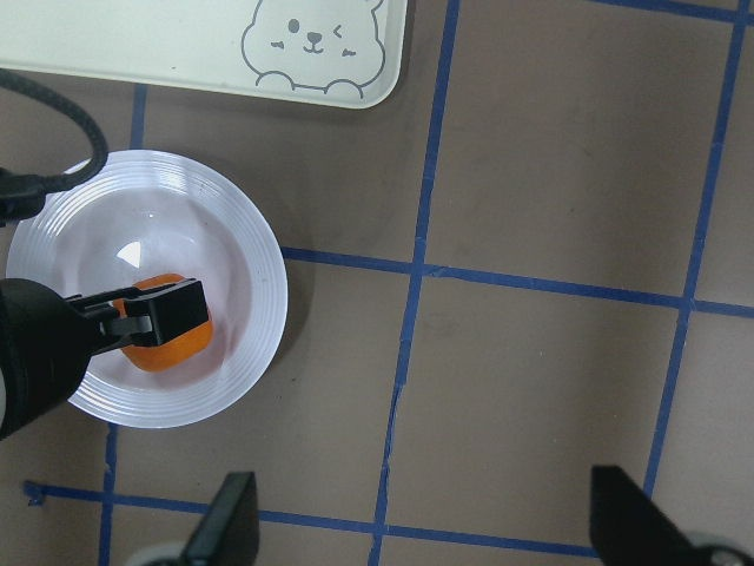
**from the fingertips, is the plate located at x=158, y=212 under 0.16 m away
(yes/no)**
No

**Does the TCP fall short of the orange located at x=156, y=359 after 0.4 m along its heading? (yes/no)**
No

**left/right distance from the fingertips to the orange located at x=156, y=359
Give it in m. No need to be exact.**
0.18 m left or so.

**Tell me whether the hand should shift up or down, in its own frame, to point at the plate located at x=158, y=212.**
Go up.

